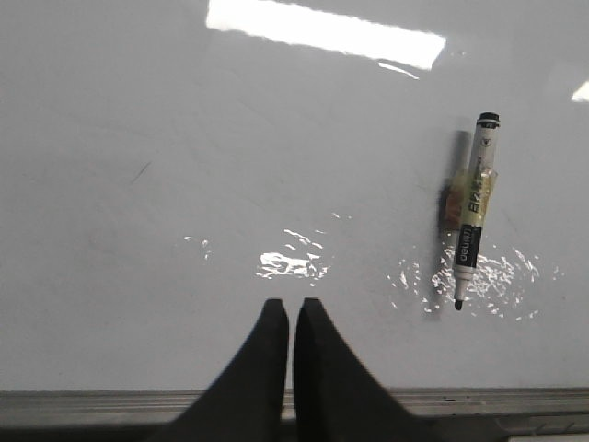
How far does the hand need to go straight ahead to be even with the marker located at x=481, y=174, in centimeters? 19.6cm more.
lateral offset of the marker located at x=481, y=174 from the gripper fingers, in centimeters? Just about 12.9cm right.
